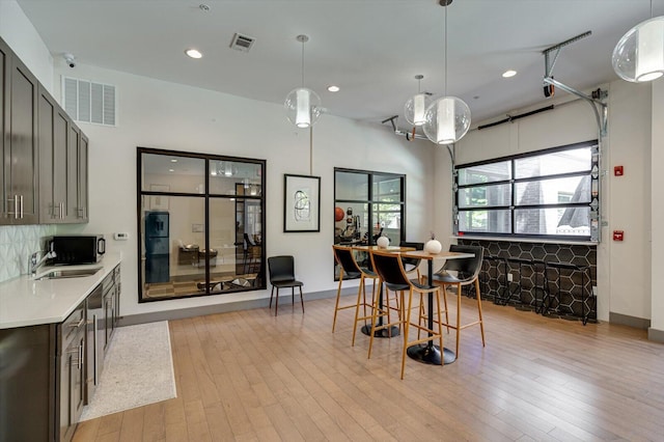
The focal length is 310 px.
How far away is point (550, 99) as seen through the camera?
5098mm

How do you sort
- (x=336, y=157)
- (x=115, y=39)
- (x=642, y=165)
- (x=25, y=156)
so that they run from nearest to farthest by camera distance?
(x=25, y=156), (x=115, y=39), (x=642, y=165), (x=336, y=157)

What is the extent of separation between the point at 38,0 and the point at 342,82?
330 centimetres

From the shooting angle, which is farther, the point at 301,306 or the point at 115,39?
the point at 301,306

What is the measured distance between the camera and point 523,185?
556 centimetres

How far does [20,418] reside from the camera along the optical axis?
161cm

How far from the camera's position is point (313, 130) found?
5.72m

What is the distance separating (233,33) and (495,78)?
3537 millimetres

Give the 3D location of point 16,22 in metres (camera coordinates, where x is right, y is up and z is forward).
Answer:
(-2.89, 1.82, 2.85)

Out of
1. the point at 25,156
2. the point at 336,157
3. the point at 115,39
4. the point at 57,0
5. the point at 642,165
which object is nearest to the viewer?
the point at 25,156

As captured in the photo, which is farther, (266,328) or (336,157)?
(336,157)

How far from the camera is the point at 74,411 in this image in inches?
79.2

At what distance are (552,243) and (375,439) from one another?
456 cm

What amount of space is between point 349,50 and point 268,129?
2.13m

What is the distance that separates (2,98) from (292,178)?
3.79m

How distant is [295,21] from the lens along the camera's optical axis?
3135 mm

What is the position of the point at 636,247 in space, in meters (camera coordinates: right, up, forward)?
(4.14, -0.36, 4.23)

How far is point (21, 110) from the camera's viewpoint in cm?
216

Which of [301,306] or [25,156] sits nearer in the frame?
[25,156]

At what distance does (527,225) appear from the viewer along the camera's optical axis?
5.52m

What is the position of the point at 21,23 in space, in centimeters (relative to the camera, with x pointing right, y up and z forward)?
(-295, 188, 296)

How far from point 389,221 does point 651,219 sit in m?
3.99

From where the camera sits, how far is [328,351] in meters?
3.47
